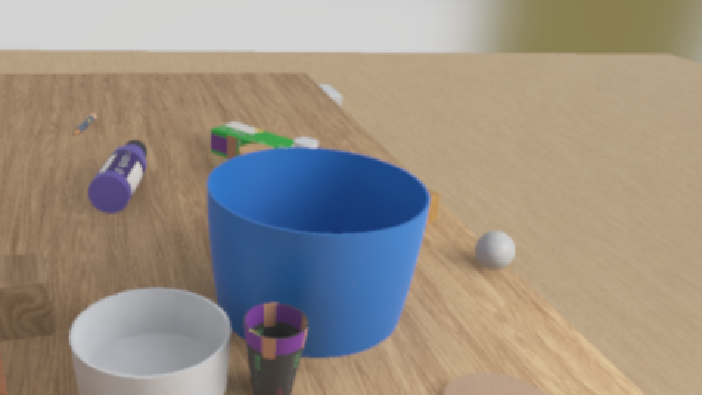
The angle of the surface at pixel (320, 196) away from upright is 4°.
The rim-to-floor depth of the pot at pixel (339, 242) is 109mm.
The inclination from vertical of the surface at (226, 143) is 1°.
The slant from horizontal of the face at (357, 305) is 85°.
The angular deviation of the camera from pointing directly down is 67°.
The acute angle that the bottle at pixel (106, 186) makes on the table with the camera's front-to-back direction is 6°.
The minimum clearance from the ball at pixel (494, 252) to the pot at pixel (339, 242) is 105mm.
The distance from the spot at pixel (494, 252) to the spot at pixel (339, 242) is 253mm.
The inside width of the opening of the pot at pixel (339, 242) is 182mm.
